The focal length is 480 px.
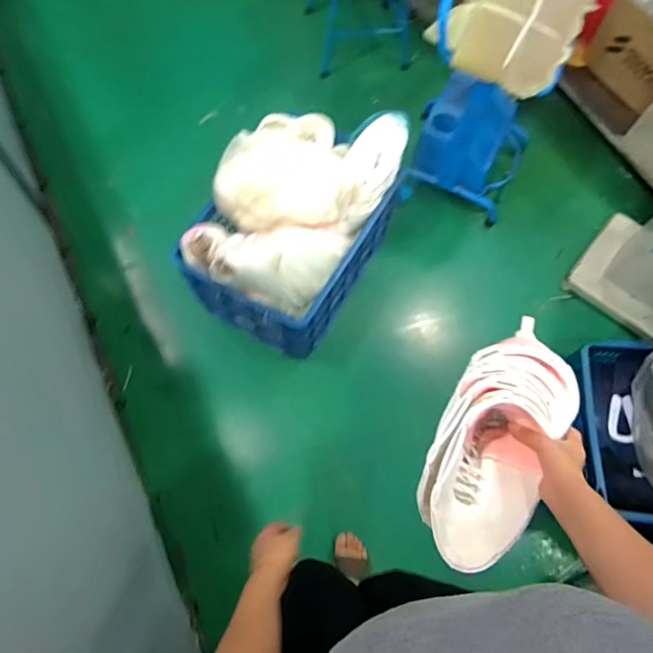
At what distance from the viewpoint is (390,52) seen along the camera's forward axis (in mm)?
1843

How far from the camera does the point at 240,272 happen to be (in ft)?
3.69

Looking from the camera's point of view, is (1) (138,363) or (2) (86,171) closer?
(1) (138,363)

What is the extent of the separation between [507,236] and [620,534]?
1293 mm

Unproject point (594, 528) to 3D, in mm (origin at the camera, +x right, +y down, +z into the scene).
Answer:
(278, 210, 502)

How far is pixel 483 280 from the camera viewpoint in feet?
5.28

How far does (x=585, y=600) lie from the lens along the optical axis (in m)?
0.29

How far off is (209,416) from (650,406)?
3.615 ft

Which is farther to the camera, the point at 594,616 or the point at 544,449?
the point at 544,449

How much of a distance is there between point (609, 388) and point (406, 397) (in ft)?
1.68

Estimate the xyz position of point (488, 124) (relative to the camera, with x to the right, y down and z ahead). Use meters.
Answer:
(0.487, -0.609, 1.455)

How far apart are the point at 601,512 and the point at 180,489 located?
108.2cm

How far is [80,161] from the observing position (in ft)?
5.63

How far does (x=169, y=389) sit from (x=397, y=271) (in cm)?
79.0

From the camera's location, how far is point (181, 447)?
4.462 feet

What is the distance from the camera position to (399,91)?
1909mm

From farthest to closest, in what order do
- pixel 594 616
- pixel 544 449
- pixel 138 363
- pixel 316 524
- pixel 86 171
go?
pixel 86 171
pixel 138 363
pixel 316 524
pixel 544 449
pixel 594 616

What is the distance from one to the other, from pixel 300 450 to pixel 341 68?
1.42 m

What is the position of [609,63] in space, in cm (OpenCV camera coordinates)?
(100.2, -93.3, 171.0)

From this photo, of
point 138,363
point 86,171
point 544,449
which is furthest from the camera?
point 86,171

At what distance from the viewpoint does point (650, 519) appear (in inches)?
42.99

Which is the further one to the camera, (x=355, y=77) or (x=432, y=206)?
(x=355, y=77)

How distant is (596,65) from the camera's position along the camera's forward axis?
175.1 centimetres
